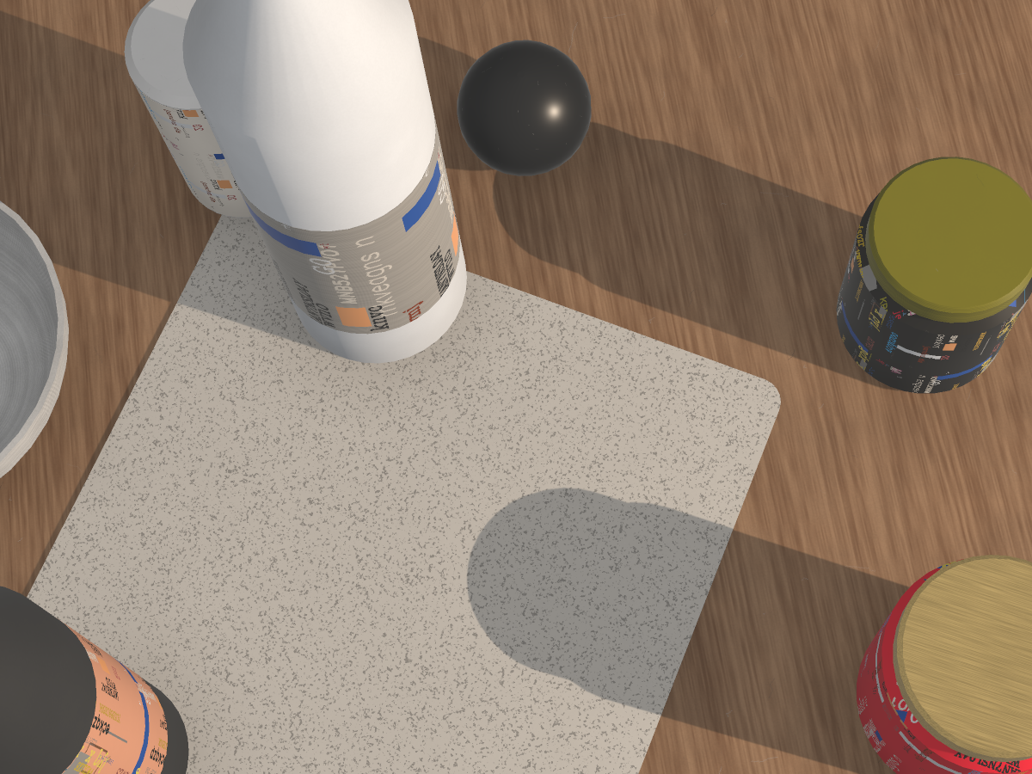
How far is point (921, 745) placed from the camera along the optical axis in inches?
27.83

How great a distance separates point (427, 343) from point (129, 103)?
0.702ft

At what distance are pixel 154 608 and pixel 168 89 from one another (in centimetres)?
24.2

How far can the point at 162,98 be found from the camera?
78.5cm

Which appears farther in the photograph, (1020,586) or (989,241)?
(989,241)

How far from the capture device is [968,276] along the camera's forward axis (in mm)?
755

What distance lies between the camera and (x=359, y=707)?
0.808 meters

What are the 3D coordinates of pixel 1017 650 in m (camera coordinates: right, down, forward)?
(0.198, 0.104, 0.694)

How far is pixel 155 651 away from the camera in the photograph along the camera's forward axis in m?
0.823

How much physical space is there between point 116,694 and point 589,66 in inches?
16.27

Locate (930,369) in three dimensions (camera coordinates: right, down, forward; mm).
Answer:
(190, -8, 808)

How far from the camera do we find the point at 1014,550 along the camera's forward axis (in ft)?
2.681

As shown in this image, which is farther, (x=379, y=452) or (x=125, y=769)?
(x=379, y=452)

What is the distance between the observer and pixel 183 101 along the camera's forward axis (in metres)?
0.783

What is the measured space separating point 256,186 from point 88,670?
0.198 metres

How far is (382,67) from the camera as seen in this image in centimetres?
64.3

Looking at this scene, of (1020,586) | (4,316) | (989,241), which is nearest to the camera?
(1020,586)

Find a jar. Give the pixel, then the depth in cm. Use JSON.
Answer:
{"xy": [936, 274], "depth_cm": 75.6}
